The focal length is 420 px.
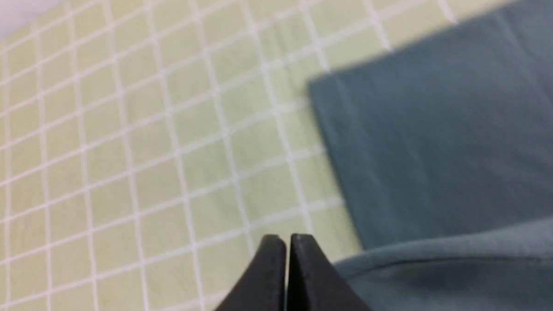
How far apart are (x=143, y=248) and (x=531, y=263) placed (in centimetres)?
27.1

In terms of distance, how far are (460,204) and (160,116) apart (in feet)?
0.817

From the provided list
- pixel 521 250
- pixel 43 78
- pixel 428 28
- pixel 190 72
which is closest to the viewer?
pixel 521 250

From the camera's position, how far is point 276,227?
29.8cm

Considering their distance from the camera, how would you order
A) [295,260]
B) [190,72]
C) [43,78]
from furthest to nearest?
[43,78]
[190,72]
[295,260]

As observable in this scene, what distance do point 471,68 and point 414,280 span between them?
0.136 meters

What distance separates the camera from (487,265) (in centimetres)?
24.0

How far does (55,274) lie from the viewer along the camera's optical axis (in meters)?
0.363

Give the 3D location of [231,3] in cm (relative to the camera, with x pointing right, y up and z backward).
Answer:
(-3.9, 13.2, -36.6)

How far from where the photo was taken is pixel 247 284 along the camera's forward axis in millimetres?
87

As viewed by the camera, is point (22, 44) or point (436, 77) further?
point (22, 44)

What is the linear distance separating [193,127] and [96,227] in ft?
0.398

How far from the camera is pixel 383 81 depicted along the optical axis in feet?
0.933

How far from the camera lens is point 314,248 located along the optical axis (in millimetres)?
104

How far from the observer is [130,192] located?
0.357 meters

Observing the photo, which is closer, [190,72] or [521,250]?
[521,250]

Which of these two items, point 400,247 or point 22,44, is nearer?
point 400,247

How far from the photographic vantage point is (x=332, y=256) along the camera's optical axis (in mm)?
280

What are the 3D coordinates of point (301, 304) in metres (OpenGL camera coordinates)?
(0.005, -0.031, -0.087)

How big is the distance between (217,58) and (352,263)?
20.2cm

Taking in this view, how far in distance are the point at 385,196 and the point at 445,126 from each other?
0.057 metres

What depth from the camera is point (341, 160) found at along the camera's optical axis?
28.5cm

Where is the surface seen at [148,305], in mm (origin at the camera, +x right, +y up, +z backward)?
(-98, -115, -322)
